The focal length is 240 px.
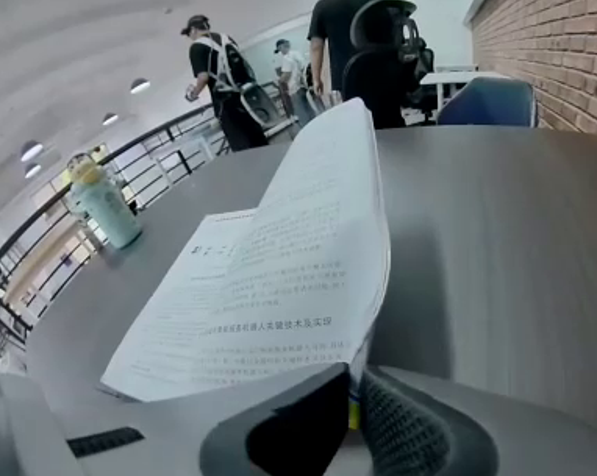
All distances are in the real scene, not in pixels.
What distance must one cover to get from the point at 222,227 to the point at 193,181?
443 mm

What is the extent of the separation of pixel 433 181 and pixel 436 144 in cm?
15.9

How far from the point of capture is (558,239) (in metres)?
0.137

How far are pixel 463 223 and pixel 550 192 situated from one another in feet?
0.462

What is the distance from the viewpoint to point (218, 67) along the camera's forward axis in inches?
76.70

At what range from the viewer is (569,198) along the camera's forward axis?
16.3 centimetres

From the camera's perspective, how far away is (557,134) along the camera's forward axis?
0.927 ft

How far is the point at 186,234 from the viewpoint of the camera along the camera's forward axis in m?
0.405

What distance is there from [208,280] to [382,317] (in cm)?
18.7

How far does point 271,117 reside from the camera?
2627mm

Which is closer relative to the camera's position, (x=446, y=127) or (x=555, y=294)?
(x=555, y=294)

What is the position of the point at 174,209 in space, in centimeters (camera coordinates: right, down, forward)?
(-29.4, -6.7, 55.4)

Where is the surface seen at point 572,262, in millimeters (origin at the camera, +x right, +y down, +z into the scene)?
(225, 18, 115)

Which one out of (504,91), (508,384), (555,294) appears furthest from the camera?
(504,91)

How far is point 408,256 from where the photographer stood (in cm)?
19.5

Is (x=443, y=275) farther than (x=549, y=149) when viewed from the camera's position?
No

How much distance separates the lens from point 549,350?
86mm
